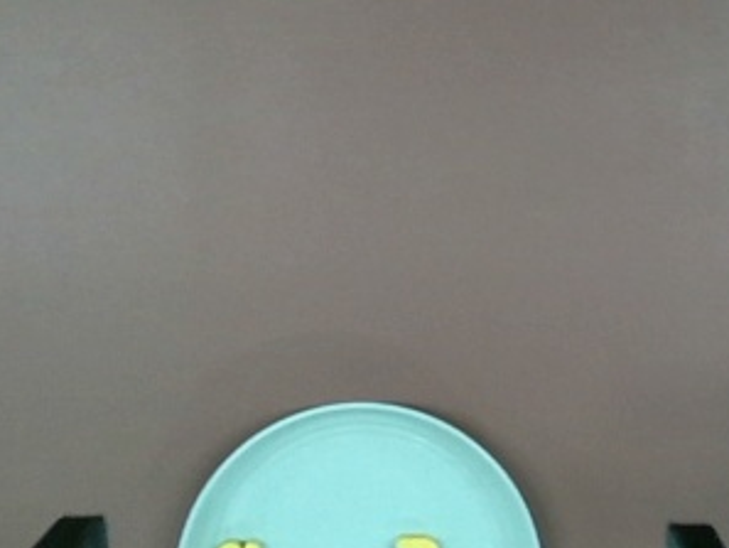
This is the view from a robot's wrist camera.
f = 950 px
Estimate the camera's range to pixel (219, 50).
Answer:
Somewhere near 21.3 inches.
Please tell me the depth of pixel (651, 15) as seen from the camera.
Answer:
It's 20.8 inches away.
Locate a green plate and estimate the distance from the camera (inches).
Answer:
(332, 465), 21.4 inches
